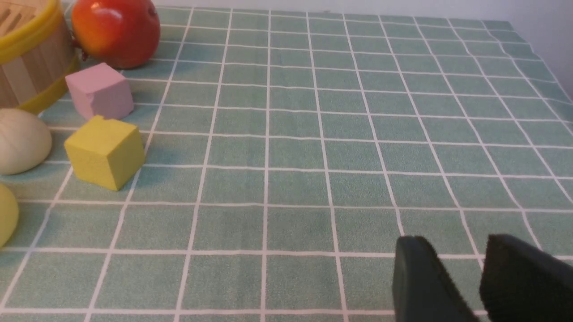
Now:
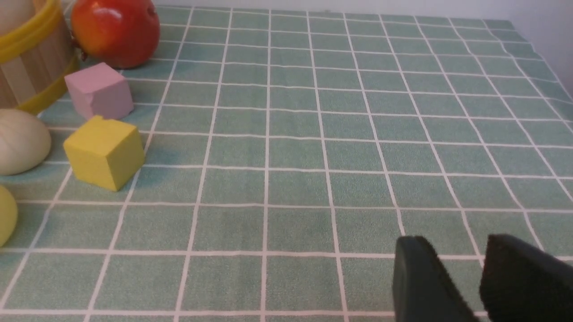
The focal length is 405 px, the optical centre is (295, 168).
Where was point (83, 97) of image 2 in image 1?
[84, 97]
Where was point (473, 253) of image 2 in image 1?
[472, 252]
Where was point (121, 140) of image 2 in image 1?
[122, 140]
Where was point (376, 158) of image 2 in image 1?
[375, 158]
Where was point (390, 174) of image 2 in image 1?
[389, 174]
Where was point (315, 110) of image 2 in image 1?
[314, 110]
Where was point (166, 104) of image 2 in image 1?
[166, 104]
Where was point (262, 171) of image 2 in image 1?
[262, 170]
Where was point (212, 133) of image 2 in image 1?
[212, 133]
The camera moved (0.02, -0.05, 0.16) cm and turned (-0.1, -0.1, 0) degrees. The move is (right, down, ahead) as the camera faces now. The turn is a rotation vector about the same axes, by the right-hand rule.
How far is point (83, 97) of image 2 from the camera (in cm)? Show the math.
Same point in image 1: (84, 97)
Lens distortion: small
Corrected for the turn = (84, 97) rotated by (0.1, 0.1, 0) degrees = (85, 96)
Shift in x = 85 − 83 = 2 px, too small to triangulate
Depth ≈ 32.0 cm
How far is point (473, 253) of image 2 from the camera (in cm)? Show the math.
Same point in image 1: (472, 252)
Lens distortion: small
Corrected for the turn = (472, 252) rotated by (0.1, 0.1, 0) degrees = (473, 251)
Shift in y = 251 − 253 = -2 px, too small to triangulate
Depth ≈ 27.3 cm
